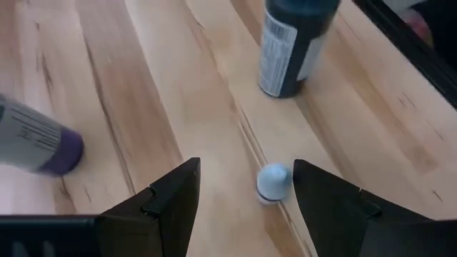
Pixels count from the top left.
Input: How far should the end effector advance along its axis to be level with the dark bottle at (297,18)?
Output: About 1.7 cm.
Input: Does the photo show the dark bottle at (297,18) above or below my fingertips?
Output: The dark bottle at (297,18) appears above the fingertips in the photo.
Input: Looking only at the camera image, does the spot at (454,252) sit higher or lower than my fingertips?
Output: The spot at (454,252) is lower in the camera image.
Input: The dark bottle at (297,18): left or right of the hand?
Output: Should be right.
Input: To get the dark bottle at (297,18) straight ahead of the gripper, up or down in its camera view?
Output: It has to go up to point at the dark bottle at (297,18).
